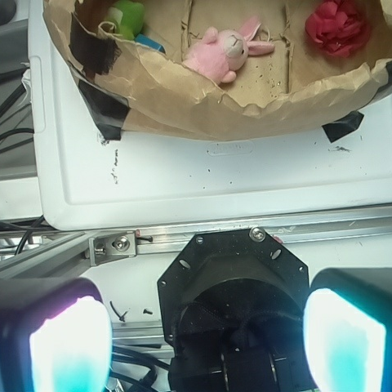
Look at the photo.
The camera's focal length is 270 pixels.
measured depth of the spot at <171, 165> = 28.1 centimetres.
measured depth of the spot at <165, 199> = 28.1 centimetres.
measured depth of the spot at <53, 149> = 28.2 centimetres.
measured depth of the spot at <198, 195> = 28.0 centimetres.
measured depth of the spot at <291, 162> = 27.6 centimetres.
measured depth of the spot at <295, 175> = 27.6 centimetres.
